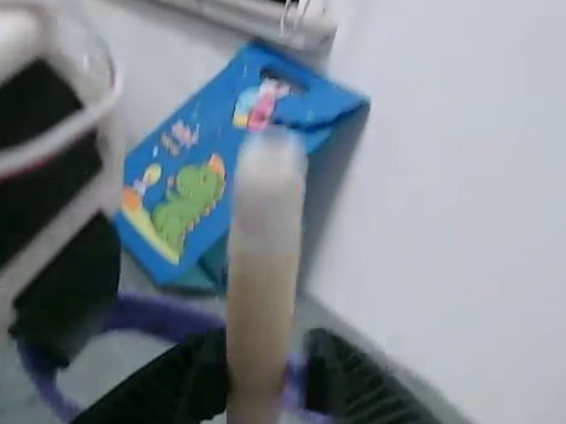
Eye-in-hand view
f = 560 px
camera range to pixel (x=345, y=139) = 51.0 cm.
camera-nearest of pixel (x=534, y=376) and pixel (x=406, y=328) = Pixel (x=534, y=376).
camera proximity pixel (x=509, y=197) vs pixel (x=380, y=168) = Pixel (x=509, y=197).
